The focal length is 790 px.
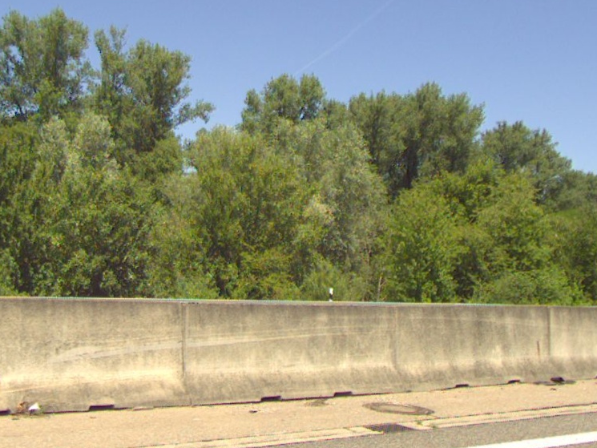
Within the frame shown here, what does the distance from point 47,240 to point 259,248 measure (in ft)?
38.1

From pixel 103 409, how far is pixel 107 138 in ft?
128

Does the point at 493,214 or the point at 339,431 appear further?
the point at 493,214

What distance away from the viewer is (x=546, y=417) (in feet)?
30.7

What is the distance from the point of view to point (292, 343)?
33.4 feet

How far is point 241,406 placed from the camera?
8829 millimetres

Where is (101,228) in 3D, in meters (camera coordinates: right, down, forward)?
(-7.61, 0.11, 29.76)

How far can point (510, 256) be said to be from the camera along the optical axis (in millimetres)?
50815

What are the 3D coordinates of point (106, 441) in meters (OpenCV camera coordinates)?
(-1.67, 1.82, 6.63)

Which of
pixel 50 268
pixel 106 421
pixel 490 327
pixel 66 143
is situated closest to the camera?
pixel 106 421

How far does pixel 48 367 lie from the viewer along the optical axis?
26.1 feet

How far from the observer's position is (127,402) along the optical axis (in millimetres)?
8362

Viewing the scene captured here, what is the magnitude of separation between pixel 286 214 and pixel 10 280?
54.9 ft

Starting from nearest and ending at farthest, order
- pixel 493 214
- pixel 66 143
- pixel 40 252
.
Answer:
pixel 40 252 < pixel 66 143 < pixel 493 214

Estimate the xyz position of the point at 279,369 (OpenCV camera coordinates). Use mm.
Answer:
(-259, 1755, 9995)

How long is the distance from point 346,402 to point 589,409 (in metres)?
2.98

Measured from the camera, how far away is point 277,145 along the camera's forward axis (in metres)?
52.9

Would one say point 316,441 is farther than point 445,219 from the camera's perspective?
No

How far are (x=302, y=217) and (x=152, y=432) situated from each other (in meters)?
37.3

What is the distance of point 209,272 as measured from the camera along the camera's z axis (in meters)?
38.3

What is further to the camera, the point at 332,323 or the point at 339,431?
the point at 332,323

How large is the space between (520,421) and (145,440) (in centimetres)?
429

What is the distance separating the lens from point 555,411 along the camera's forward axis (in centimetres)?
987
